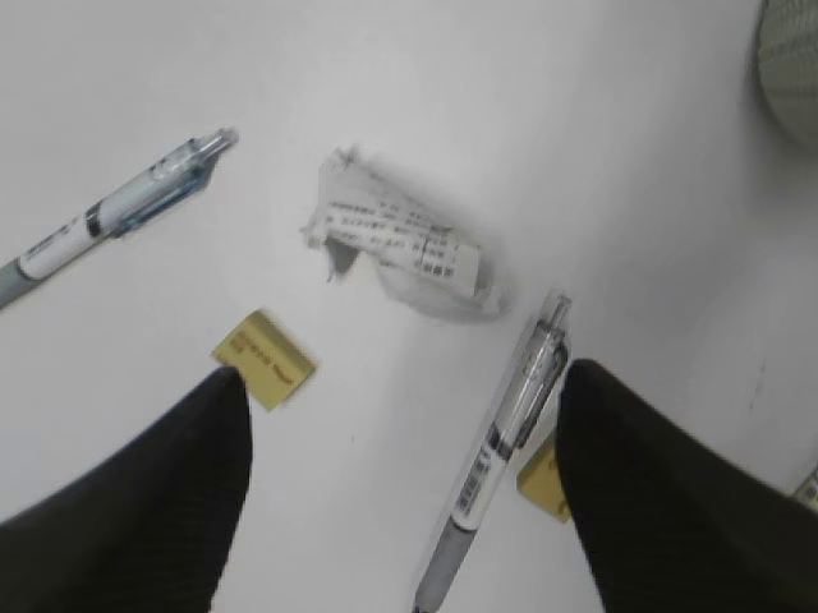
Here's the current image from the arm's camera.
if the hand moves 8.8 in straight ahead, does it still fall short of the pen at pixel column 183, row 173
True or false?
False
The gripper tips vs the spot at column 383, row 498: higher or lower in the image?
Higher
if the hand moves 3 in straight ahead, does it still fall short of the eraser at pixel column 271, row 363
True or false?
True
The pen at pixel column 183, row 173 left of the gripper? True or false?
True
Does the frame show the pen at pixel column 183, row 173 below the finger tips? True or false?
False
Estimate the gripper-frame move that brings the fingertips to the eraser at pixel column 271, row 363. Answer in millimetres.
47 to the left, 48 down, 98 forward
